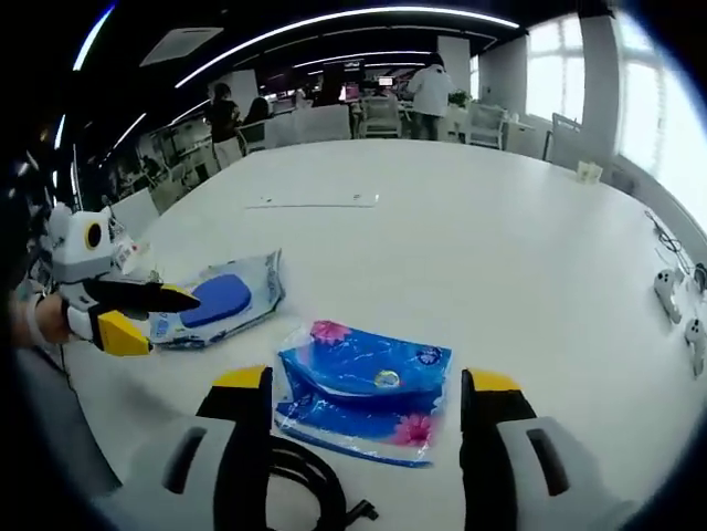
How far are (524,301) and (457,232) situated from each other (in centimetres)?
14.7

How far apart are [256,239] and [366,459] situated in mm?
349

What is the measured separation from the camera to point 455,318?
0.731 feet

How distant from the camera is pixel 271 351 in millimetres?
209

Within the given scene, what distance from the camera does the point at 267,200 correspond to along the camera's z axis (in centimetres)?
47.2

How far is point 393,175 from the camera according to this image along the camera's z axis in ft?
1.688

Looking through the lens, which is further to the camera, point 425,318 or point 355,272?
point 355,272

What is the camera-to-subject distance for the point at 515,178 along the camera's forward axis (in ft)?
1.653

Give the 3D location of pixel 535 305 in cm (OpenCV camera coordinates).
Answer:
(20.0, 4.3, 21.8)

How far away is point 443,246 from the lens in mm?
309

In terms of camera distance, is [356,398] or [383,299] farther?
[383,299]

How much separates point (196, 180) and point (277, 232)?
434.7 centimetres

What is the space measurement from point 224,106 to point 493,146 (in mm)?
3437

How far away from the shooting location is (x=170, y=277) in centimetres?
30.9

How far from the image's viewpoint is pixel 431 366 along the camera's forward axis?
0.575ft

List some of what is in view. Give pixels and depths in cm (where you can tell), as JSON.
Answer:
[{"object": "tissue pack", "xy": [366, 388], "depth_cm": 15.3}, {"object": "counter", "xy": [475, 242], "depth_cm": 31.1}, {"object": "wipes pack", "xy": [220, 301], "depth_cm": 24.7}, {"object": "cable", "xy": [315, 488]}]

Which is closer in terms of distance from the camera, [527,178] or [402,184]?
[402,184]

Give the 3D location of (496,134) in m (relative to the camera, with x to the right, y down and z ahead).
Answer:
(1.622, -1.660, 2.182)
